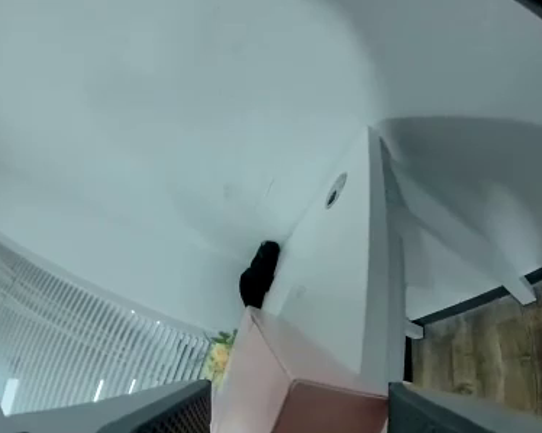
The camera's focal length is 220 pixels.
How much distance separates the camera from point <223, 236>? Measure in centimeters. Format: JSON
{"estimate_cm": 71.8}
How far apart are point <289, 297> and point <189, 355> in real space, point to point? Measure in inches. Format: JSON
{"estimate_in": 18.9}
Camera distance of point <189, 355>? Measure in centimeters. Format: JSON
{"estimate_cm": 58.6}
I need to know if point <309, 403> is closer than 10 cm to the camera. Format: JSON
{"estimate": true}
